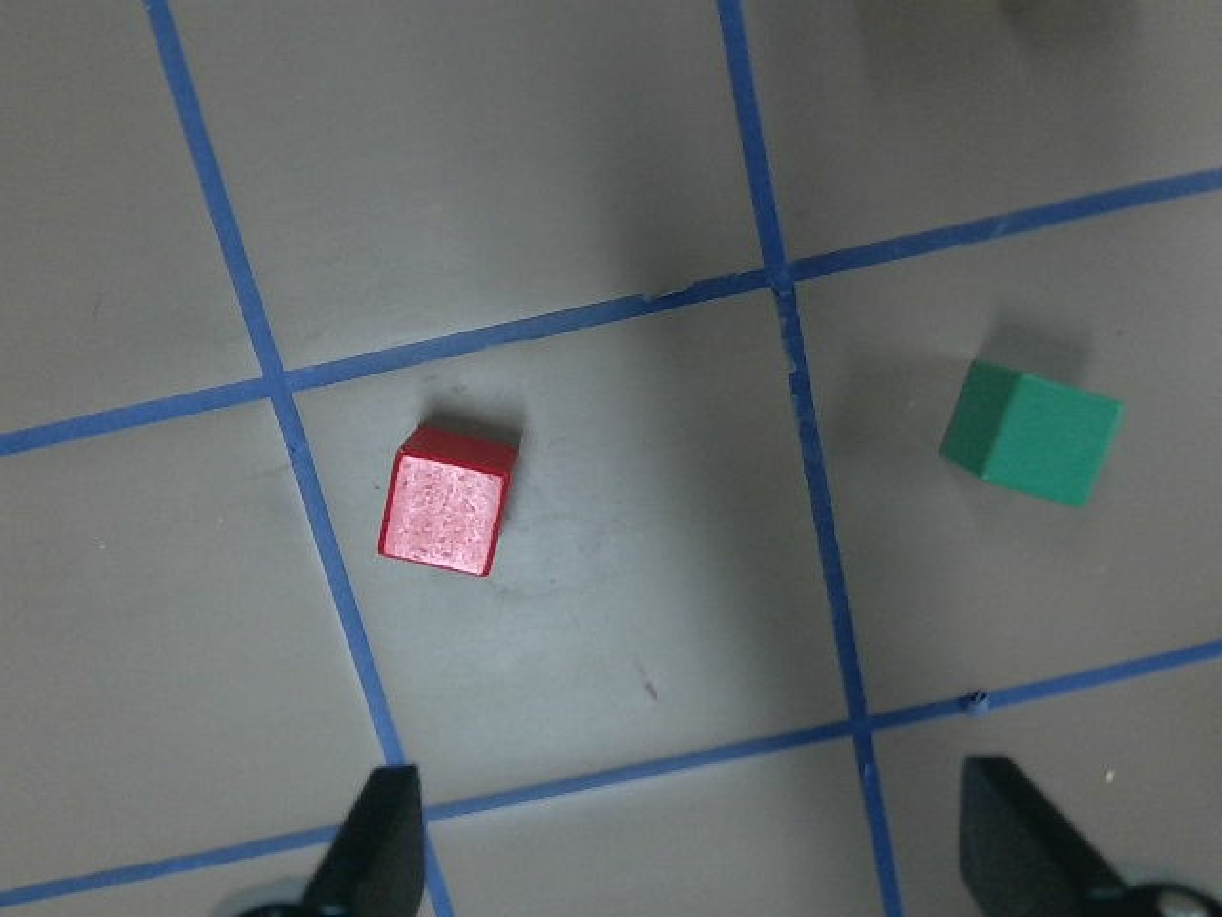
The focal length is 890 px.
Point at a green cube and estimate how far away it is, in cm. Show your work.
Position in the image: (1033, 434)
Edge pixels: (1014, 487), (1046, 381)
Apparent size = √((1046 - 1014)² + (487 - 381)²) = 111 px
Physical size ≈ 4.7 cm
Distance = focal length × physical size / apparent size = 890 × 4.7 / 111 = 37.7 cm
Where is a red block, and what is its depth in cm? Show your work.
Position in the image: (447, 491)
Edge pixels: (431, 564), (461, 436)
Apparent size = √((461 - 431)² + (564 - 436)²) = 131 px
Physical size ≈ 6.1 cm
Distance = focal length × physical size / apparent size = 890 × 6.1 / 131 = 41.4 cm
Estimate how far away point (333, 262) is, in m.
0.404
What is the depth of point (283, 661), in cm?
45.0
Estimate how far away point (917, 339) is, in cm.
41.9
